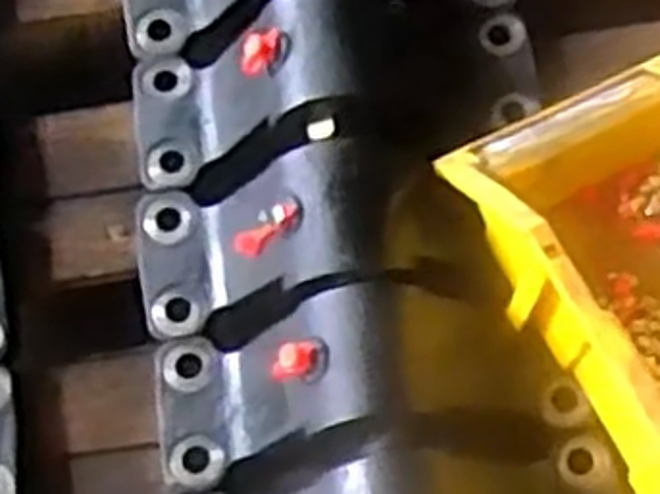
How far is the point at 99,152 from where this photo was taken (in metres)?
0.719

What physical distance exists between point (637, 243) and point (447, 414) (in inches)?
5.64

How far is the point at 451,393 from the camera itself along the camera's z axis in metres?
0.597

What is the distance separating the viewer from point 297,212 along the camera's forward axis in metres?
0.605

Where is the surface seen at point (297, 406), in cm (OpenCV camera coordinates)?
(-1.5, 7.7, 58.8)

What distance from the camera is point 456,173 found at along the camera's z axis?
24.13 inches

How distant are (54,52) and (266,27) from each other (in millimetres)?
278

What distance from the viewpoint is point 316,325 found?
59.4cm

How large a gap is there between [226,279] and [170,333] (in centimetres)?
4.1

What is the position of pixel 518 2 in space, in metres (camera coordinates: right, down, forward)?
(0.110, -0.143, 0.702)

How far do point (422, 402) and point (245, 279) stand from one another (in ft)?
0.417

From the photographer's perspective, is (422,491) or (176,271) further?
(176,271)

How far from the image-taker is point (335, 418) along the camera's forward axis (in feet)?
1.910

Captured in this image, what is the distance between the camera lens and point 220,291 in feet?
2.173

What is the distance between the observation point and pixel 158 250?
67.5cm

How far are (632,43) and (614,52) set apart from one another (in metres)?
0.012

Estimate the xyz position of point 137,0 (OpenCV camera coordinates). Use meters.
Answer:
(-0.108, -0.142, 0.733)

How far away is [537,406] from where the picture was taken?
0.613 meters

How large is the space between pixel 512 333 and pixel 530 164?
88 millimetres
